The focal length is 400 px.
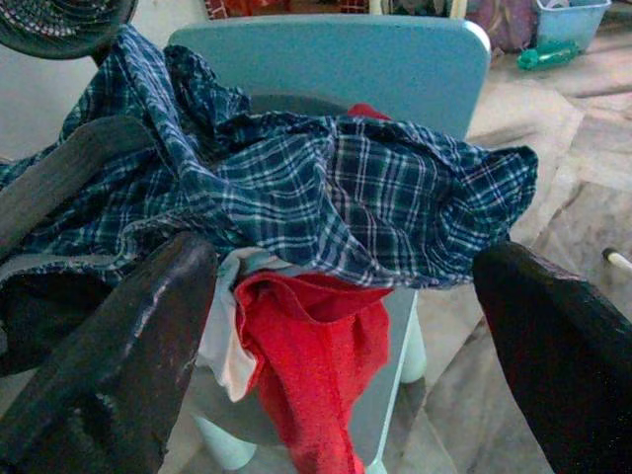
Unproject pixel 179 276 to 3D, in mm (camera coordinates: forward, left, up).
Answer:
(79, 27, -8)

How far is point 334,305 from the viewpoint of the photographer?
0.223m

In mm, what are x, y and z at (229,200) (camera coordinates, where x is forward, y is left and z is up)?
(177, 38, 14)

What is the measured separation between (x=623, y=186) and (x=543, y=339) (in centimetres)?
127.7

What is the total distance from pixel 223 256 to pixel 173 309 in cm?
14.5

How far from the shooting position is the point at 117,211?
296 mm

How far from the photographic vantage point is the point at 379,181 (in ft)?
0.820

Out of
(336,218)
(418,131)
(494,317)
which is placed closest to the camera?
(494,317)

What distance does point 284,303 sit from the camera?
219 mm

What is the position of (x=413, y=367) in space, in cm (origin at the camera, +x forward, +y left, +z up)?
(73.9, -18.1, -24.9)

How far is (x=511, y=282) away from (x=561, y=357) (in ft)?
0.063

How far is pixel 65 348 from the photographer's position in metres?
0.061

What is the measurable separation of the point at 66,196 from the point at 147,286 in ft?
0.873

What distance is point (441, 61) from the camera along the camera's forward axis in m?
0.386

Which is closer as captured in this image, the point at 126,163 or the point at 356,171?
the point at 356,171

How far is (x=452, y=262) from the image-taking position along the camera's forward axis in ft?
0.874

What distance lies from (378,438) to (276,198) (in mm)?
384

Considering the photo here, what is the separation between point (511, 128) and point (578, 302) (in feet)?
4.652

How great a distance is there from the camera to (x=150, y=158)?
1.040 feet

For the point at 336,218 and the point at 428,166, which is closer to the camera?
the point at 336,218

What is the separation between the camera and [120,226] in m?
0.284

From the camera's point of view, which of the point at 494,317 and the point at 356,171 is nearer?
the point at 494,317

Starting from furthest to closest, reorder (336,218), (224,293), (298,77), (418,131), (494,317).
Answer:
(298,77) → (418,131) → (224,293) → (336,218) → (494,317)
